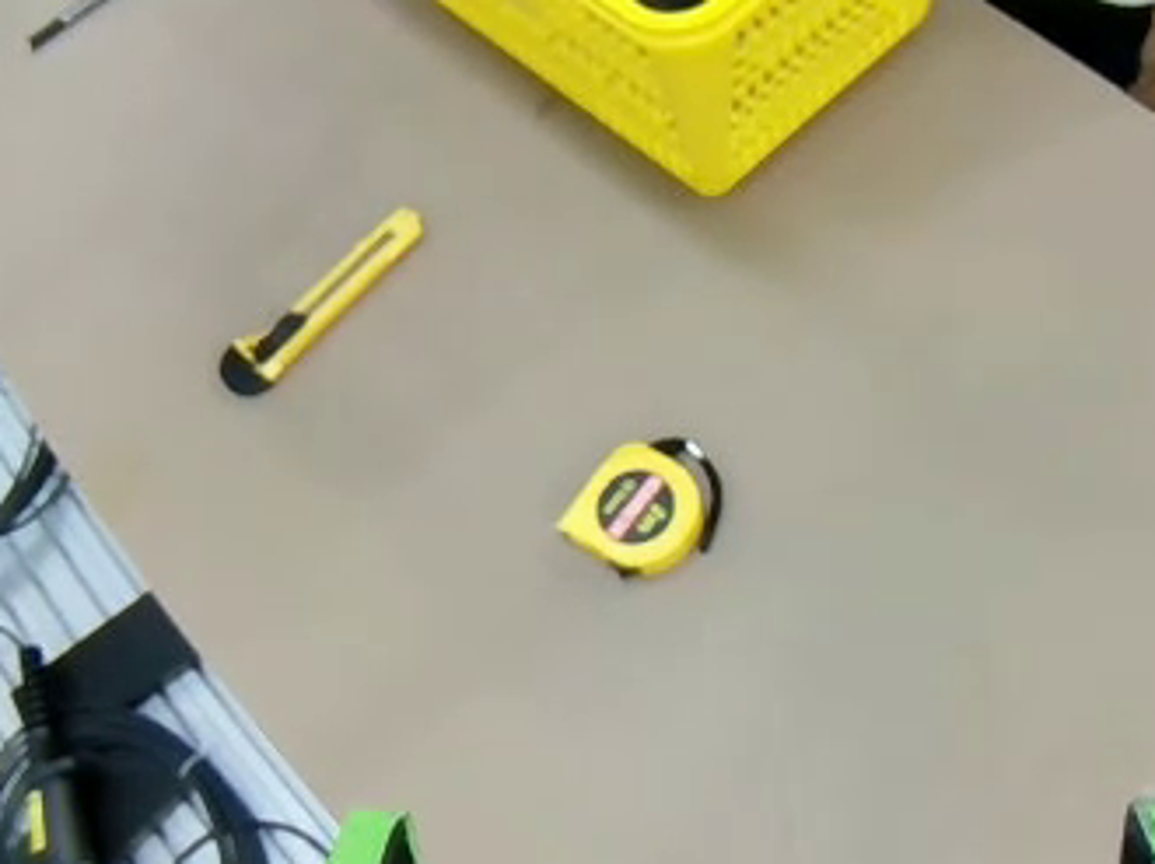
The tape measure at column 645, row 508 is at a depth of 61.2 cm.
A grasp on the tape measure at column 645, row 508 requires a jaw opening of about 6.7 cm.
